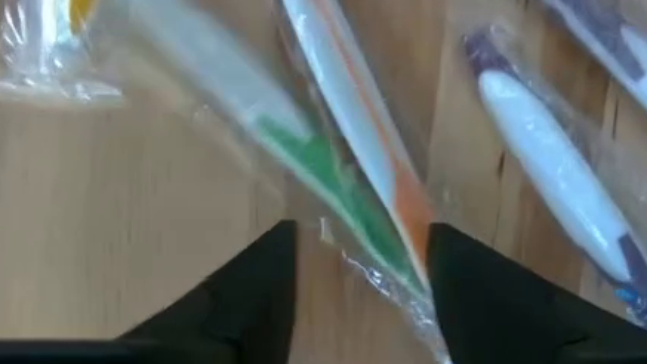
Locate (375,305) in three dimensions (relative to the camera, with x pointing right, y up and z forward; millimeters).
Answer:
(13, -30, 118)

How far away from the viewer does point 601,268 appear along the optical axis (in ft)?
0.407

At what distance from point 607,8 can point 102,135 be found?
135mm

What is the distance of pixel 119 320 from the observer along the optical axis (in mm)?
131

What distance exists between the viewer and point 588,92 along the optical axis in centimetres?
12.7

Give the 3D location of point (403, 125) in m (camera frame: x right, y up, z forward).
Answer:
(0.021, 0.015, 0.126)

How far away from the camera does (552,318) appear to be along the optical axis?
0.212 feet

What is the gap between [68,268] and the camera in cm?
13.0

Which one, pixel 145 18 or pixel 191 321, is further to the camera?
pixel 145 18

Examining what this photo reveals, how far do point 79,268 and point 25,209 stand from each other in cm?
2.1

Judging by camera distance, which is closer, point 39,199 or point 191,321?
point 191,321

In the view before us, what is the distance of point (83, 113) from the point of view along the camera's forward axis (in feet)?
0.410

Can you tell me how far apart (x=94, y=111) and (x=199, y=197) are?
36 mm

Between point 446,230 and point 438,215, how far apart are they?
0.027 meters

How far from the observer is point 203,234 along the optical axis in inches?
4.88

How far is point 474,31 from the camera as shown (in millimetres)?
125

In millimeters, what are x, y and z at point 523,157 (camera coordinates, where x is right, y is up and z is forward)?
(51, 6, 122)

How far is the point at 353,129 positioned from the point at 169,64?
48mm

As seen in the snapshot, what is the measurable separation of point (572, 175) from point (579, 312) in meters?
0.061

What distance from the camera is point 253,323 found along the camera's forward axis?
0.218 feet
